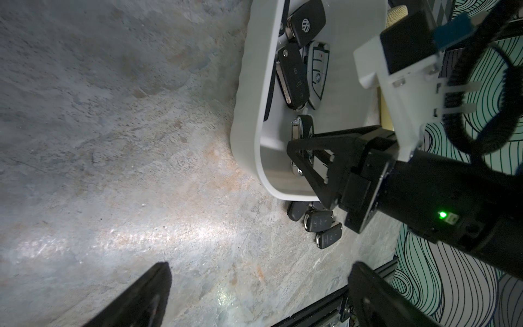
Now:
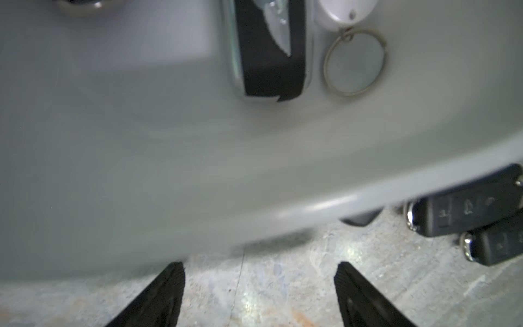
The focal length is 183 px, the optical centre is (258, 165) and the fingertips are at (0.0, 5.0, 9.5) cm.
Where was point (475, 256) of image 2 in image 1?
[319, 244]
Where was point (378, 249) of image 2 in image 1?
[292, 237]
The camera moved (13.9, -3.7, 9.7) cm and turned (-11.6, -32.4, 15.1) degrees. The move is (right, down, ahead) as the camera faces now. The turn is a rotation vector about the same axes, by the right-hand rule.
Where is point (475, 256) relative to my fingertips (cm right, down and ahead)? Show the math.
Same point in image 1: (319, 244)
Lens distortion: small, but non-square pixels can throw off triangulation
Depth by eye ≈ 12.2 cm
Right of the camera ≈ 14.5 cm
Down from the camera ≈ 5.6 cm
From the fingertips = (right, down, depth) - fingertips = (14.5, 5.6, 12.2) - (0.0, 5.0, 9.5) = (14.5, 0.6, 2.7) cm
If I closed now, would that point be between the fingertips? no
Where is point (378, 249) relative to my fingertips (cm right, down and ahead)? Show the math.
Same point in image 1: (292, 237)
Lens distortion: small
Without the rotation = (292, 237) rotated by (11.6, 32.4, -15.1) degrees = (441, 183)
Disparity in y = 183 - 249 = -66 px
Pixels from centre = 183 - 165 = 18 px
Depth = (focal length × move down - pixels from centre × move ahead) / disparity = (183 × (-3.7) - 18 × 9.7) / (-66) = (-677.1 - 174.6) / (-66) = -851.7 / (-66) = 12.9 cm
Right of the camera ≈ 8.5 cm
Down from the camera ≈ 5.5 cm
From the fingertips = (right, down, depth) - fingertips = (8.5, 5.5, 12.9) - (0.0, 5.0, 9.5) = (8.5, 0.5, 3.4) cm
If I closed now, would that point be between the fingertips? no
